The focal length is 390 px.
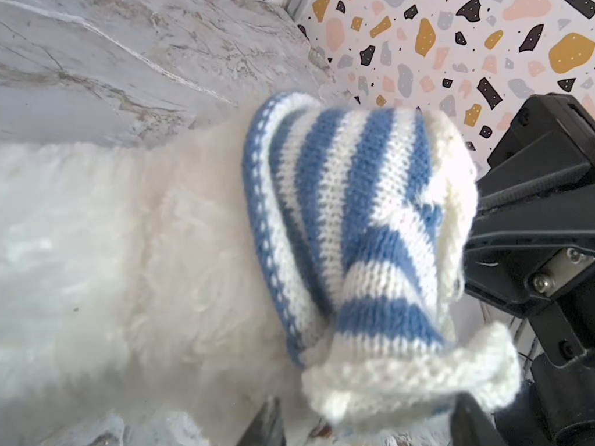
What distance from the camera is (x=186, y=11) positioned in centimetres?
61.1

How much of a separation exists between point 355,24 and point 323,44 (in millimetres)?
87

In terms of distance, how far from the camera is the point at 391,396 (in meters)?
0.080

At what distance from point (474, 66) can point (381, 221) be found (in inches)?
27.15

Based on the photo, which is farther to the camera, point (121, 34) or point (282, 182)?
point (121, 34)

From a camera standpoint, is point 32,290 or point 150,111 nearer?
point 32,290

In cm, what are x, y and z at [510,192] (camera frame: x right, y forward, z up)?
(7.9, 13.3, 1.0)

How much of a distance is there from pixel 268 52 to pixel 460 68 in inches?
13.61

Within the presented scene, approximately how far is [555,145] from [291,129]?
0.108 meters

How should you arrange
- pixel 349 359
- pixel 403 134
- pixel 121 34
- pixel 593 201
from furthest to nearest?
pixel 121 34 > pixel 593 201 > pixel 403 134 > pixel 349 359

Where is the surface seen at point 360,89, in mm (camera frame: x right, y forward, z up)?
(136, 806, 264)

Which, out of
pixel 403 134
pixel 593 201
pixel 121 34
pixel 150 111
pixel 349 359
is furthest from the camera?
pixel 121 34

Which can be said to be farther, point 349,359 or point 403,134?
point 403,134

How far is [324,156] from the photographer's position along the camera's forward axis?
10.0 cm

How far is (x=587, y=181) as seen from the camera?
0.441 feet

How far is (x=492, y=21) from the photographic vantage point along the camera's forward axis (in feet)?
2.024

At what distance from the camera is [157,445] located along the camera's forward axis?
0.291m

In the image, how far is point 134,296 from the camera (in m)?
0.117

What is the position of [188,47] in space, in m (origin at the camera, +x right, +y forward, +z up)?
(-0.144, 0.562, 0.227)

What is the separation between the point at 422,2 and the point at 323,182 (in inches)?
28.87

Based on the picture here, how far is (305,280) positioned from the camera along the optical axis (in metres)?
0.099

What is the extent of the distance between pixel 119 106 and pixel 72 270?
0.373 metres

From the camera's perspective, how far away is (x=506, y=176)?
0.445 ft
